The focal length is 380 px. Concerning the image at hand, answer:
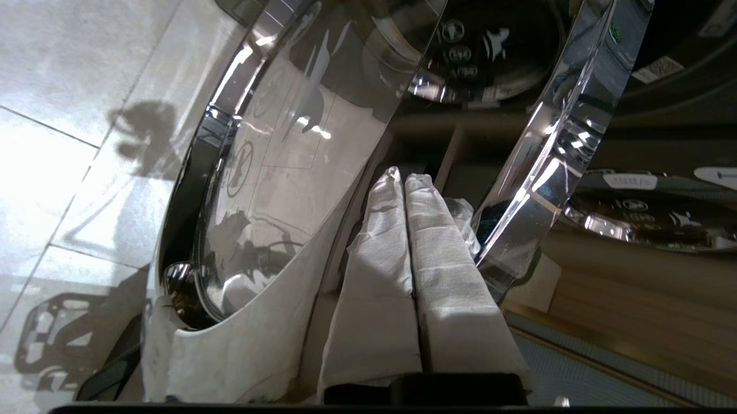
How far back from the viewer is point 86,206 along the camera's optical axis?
0.74 meters

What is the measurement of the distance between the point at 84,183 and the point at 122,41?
0.950 ft

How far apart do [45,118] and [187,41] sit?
303mm

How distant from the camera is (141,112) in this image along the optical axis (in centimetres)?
77.1

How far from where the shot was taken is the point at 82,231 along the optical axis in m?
0.74

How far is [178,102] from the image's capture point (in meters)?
0.81

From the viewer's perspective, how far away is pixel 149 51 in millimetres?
764

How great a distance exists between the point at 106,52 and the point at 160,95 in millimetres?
114

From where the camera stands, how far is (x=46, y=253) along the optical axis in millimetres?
716

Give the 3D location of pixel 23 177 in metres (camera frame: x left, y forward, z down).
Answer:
(0.627, 0.683, -0.057)

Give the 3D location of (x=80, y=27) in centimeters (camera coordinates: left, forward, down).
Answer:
(53.4, 69.8, -33.9)

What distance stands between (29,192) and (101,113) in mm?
192

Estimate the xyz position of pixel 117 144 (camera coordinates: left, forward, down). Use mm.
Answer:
(503, 755, -131)

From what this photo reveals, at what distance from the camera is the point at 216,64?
838 millimetres

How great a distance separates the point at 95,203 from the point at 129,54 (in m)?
0.31

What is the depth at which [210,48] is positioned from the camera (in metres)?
0.83

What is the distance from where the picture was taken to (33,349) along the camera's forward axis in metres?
0.72

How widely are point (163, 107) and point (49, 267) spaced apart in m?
0.38
